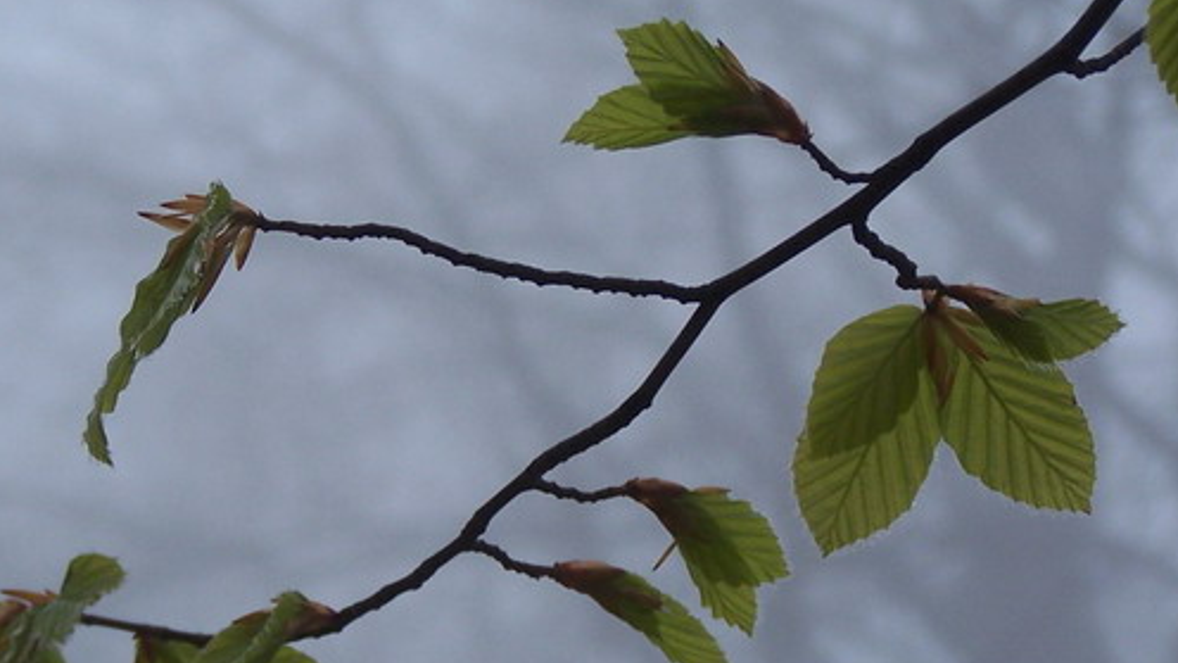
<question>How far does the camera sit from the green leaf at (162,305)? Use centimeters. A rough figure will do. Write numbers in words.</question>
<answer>Forty-three centimetres.</answer>
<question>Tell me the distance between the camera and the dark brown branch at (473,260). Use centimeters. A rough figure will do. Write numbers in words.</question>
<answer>Forty-two centimetres.</answer>
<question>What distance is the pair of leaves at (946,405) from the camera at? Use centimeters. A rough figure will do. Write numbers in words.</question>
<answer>Forty-four centimetres.</answer>
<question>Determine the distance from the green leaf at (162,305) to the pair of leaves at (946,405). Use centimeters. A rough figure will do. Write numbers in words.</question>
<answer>Fourteen centimetres.</answer>
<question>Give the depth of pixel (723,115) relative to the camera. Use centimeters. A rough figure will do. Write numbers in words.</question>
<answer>Forty-three centimetres.</answer>
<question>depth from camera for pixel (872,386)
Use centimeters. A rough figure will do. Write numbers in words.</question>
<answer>Forty-three centimetres.</answer>
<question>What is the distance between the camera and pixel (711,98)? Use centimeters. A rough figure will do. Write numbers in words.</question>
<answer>Forty-three centimetres.</answer>
